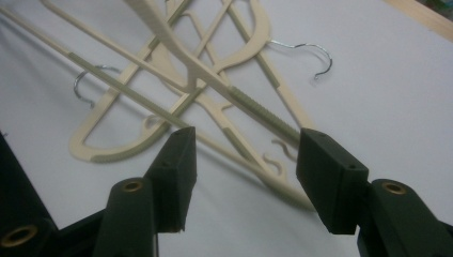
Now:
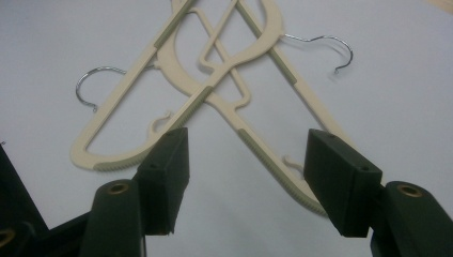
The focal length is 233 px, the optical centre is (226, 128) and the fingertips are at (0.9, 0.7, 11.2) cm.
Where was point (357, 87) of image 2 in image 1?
[334, 92]
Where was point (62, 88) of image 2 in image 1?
[60, 84]
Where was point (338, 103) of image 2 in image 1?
[316, 106]
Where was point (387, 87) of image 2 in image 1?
[361, 92]
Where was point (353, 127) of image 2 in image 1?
[328, 129]
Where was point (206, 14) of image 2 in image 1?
[199, 17]
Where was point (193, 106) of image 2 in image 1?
[183, 105]
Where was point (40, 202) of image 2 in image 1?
[41, 190]
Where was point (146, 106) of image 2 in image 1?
[140, 104]
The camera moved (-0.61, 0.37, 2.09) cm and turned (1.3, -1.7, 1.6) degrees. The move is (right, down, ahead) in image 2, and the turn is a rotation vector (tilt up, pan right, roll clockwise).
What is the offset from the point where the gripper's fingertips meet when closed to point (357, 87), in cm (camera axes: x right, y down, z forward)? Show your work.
Same point in image 1: (334, 92)
Lens distortion: small
With the camera's turn undone = (334, 92) rotated by (-1.3, 1.7, -1.6) degrees = (341, 94)
Disparity in x = 341 − 357 = -16 px
Pixels from centre = 341 − 226 = 115 px
Depth = (focal length × move right − pixels from centre × move ahead) ÷ disparity = (233 × (-0.61) − 115 × 2.09) ÷ (-16) = (-142.13 − 240.35) ÷ (-16) = -382.48 ÷ (-16) = 23.9 cm
Right of the camera ≈ 13.6 cm
Down from the camera ≈ -4.2 cm
From the fingertips = (right, down, depth) − fingertips = (13.6, -4.2, 23.9) − (0.9, 0.7, 11.2) = (12.7, -4.9, 12.7) cm
Between the fingers? no
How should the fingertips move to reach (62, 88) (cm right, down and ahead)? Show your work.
Same point in image 1: (60, 84)
Lens distortion: small
With the camera's turn undone = (60, 84) rotated by (-1.3, 1.7, -1.6) degrees = (70, 95)
Disparity in x = 70 − 62 = 8 px, too small to triangulate
Depth by eye ≈ 22.2 cm
Right of the camera ≈ -15.8 cm
Down from the camera ≈ -3.9 cm
From the fingertips = (right, down, depth) − fingertips = (-15.8, -3.9, 22.2) − (0.9, 0.7, 11.2) = (-16.7, -4.6, 11.0) cm
Between the fingers? no
